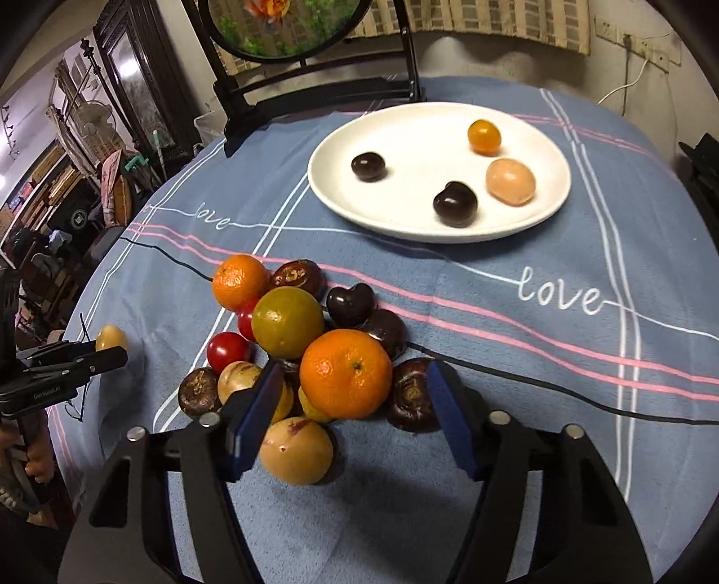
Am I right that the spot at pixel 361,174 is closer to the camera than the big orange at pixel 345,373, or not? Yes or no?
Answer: no
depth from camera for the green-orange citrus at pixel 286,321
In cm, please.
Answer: 13.1 centimetres
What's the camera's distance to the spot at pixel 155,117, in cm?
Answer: 100.6 centimetres
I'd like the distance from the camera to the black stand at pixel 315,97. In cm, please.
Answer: 37.7 centimetres
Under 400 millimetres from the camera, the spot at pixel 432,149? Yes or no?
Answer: yes
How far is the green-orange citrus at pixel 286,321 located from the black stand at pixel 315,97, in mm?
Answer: 425 millimetres
